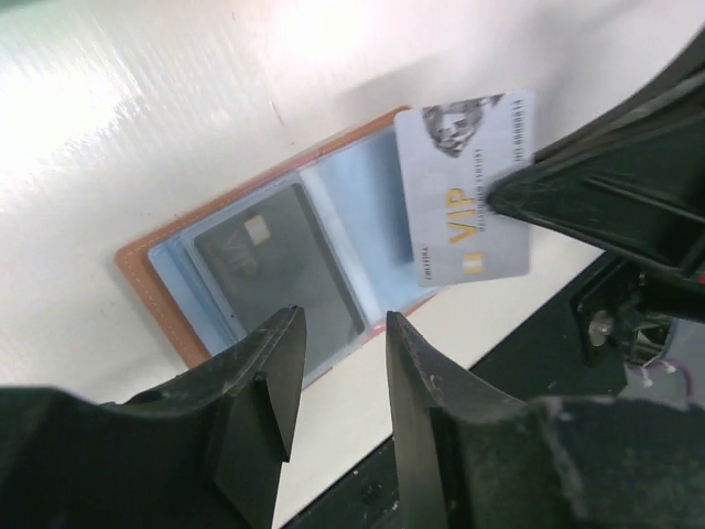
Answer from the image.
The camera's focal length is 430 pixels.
In the left-right direction, how far is the grey card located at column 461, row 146 from the fingers? Answer: Something like 1.8in right.
how far till the fingertips are even with the grey card Answer: Roughly 2.8in ahead of the tips.
